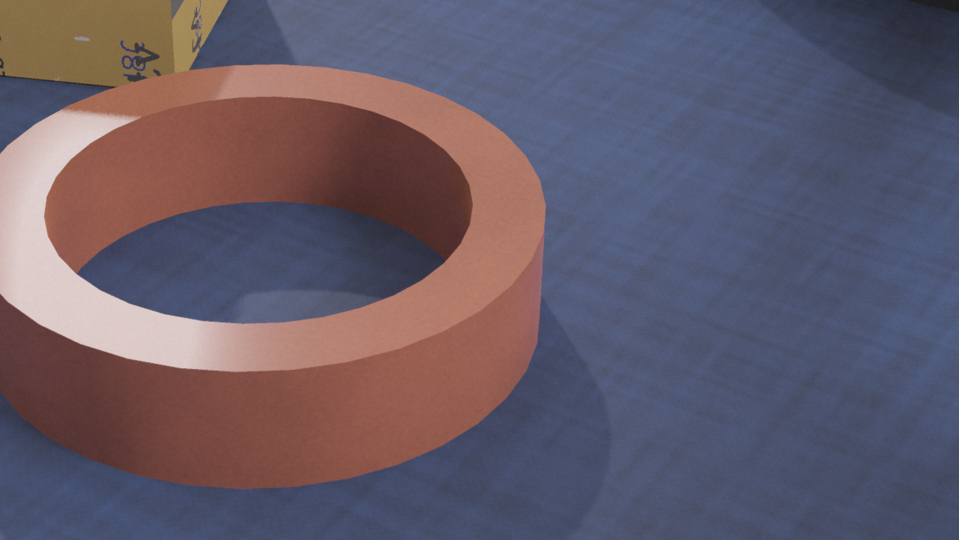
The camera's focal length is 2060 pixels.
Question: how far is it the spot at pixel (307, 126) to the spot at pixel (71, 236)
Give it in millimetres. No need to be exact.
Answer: 51 millimetres.

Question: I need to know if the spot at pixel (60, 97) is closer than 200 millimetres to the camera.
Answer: No.

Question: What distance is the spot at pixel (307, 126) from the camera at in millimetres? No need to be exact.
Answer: 402 millimetres.

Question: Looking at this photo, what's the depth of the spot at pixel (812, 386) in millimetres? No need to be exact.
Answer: 366 millimetres.

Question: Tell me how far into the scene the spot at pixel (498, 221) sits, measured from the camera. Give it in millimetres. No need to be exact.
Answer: 364 millimetres.

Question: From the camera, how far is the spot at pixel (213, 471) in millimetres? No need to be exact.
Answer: 337 millimetres.

